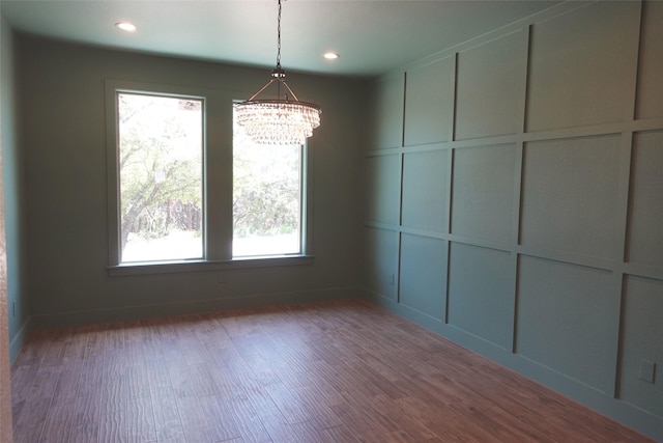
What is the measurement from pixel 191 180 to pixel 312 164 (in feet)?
4.42

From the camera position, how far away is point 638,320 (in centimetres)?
261

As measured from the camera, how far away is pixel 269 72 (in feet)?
16.1

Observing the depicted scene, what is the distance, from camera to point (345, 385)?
3135mm

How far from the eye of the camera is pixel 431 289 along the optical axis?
429 cm

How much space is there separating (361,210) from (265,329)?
76.3 inches

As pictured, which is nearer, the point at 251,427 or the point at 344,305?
the point at 251,427

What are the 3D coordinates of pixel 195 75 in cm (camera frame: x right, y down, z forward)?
(-138, -148, 459)

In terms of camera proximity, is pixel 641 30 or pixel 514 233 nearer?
pixel 641 30

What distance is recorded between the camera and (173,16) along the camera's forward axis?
331cm

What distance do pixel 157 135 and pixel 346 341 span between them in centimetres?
275

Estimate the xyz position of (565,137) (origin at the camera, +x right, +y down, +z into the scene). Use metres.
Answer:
(1.55, -0.56, 3.00)

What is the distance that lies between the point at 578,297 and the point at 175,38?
145 inches

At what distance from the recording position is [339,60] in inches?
174

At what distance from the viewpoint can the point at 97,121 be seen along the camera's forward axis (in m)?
4.24

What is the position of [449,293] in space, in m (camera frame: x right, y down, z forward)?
(1.05, 0.64, 4.06)

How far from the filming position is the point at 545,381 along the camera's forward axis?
10.4 feet

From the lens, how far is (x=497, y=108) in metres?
3.52

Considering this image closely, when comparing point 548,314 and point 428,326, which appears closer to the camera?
point 548,314

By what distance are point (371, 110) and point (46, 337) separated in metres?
3.95

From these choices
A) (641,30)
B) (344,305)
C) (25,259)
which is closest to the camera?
(641,30)

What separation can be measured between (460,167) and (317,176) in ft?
6.02

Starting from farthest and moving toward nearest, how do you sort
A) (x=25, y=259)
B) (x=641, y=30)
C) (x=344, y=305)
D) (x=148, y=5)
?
(x=344, y=305)
(x=25, y=259)
(x=148, y=5)
(x=641, y=30)
